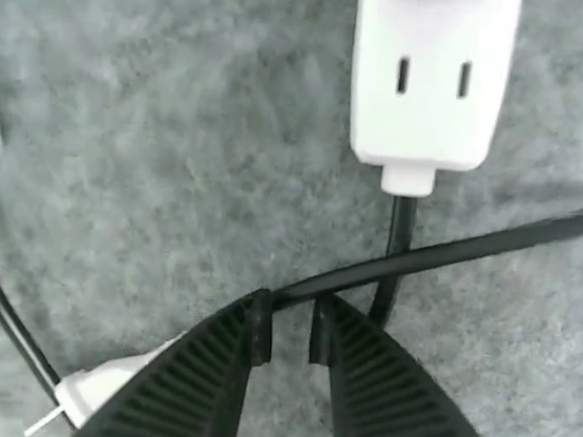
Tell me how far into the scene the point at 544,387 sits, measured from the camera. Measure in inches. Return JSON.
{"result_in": 5.0}
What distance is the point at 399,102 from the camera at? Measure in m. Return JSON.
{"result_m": 0.094}
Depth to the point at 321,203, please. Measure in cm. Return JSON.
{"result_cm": 11.9}
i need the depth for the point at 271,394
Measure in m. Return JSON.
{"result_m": 0.134}
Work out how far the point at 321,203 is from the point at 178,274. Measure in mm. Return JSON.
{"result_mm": 43}
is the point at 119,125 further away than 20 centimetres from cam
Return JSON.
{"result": false}
